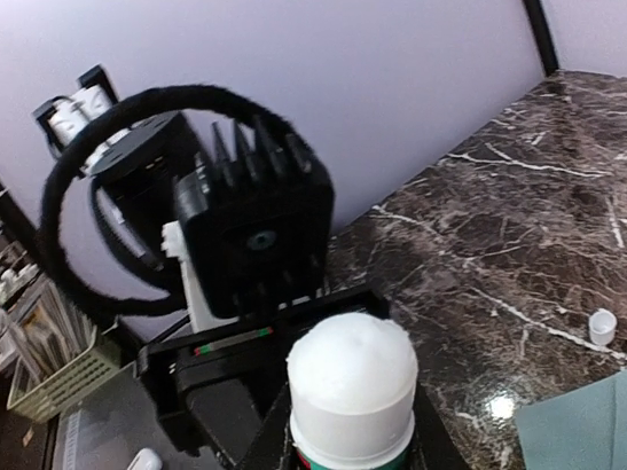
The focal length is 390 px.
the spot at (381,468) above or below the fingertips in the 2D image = below
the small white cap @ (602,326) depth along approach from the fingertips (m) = 0.142
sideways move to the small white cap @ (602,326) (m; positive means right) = 0.216
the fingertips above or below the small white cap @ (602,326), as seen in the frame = below
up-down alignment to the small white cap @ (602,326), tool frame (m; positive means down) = 0.134
